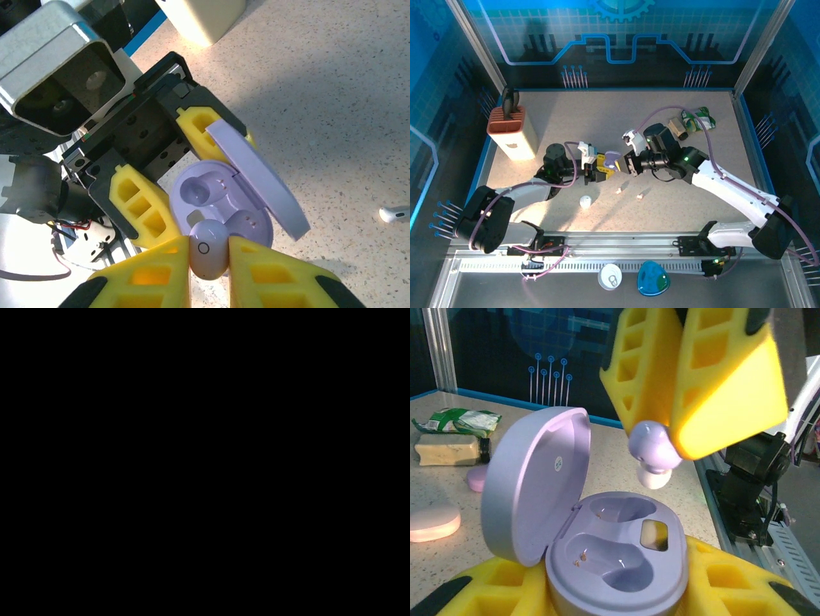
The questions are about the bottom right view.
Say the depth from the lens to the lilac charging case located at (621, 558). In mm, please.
71 millimetres or so.

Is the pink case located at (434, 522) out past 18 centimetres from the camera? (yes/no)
yes

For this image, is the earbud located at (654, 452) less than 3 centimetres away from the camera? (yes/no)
no

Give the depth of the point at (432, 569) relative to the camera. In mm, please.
Estimated at 265 millimetres.

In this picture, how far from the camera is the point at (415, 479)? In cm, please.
The camera is 37.6 centimetres from the point at (415, 479).

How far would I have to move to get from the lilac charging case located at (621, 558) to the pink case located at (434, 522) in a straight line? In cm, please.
The distance is about 30.6 centimetres.

